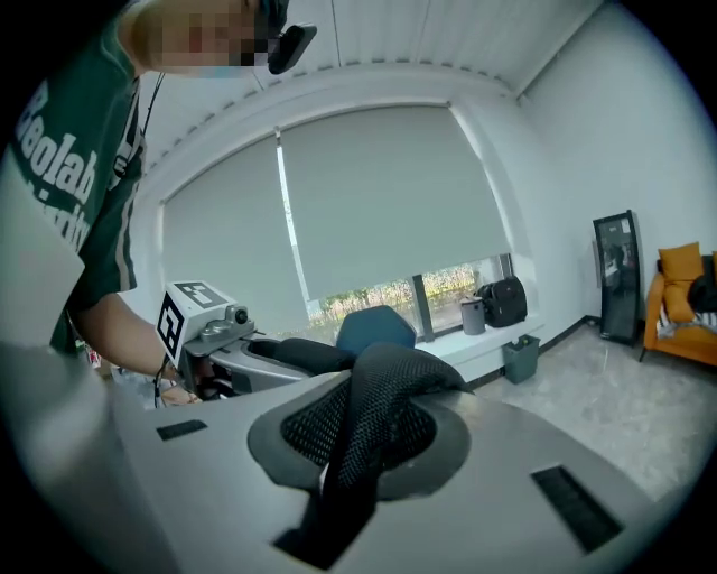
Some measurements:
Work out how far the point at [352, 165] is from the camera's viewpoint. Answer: 1.27 meters.
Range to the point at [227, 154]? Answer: 1.25 meters.
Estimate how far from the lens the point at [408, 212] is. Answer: 1.28 meters.
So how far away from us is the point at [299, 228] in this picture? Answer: 1.30 meters.
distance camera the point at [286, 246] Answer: 1.31 meters.
